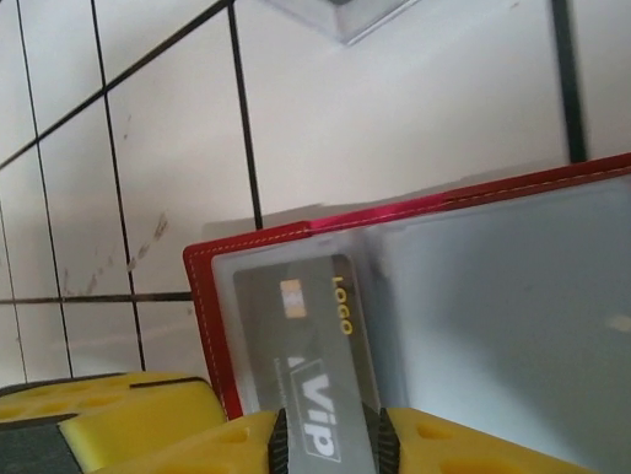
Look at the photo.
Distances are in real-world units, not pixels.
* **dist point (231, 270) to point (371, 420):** 67 millimeters
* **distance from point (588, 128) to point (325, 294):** 72 millimeters
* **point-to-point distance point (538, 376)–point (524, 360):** 4 millimeters
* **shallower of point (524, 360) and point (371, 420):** Point (524, 360)
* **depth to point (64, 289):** 295 millimeters
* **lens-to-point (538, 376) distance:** 98 millimeters
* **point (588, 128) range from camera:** 94 millimeters
